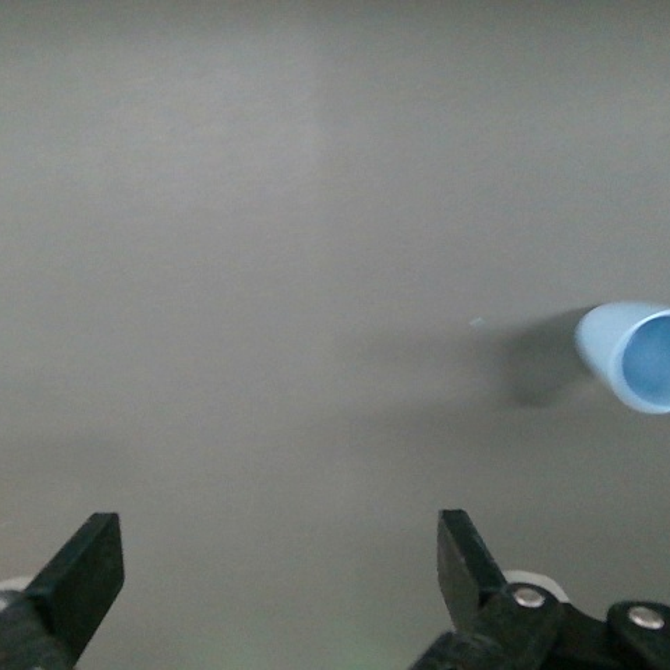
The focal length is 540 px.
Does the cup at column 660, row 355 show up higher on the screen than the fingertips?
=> Yes.
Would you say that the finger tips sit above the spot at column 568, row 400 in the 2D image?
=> No.
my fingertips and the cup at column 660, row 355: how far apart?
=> The fingertips are 0.427 m from the cup at column 660, row 355.
